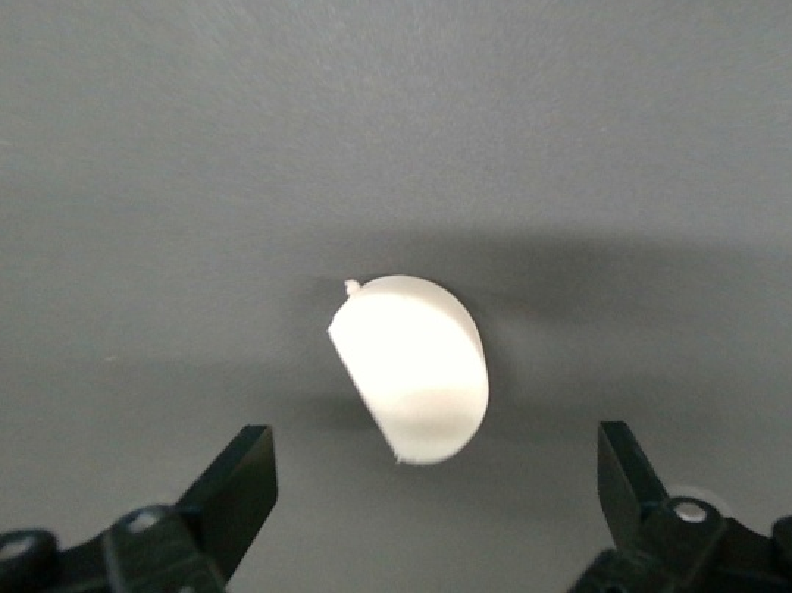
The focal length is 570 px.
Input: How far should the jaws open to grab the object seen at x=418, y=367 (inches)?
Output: 1.8 inches
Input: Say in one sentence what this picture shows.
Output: A smooth white object with one straight edge and one rounded side sits on a plain grey surface, with two black gripper fingers in the lower corners.
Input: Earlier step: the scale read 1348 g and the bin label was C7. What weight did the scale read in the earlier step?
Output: The scale read 1348 g.
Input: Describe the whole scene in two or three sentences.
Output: A bright white, roughly half-round object rests near the middle of a plain grey surface, with a small nub at its upper left. Soft shadows fall across the surface around it. Two black gripper fingers reach in from the bottom left and bottom right, and nothing is held between them.
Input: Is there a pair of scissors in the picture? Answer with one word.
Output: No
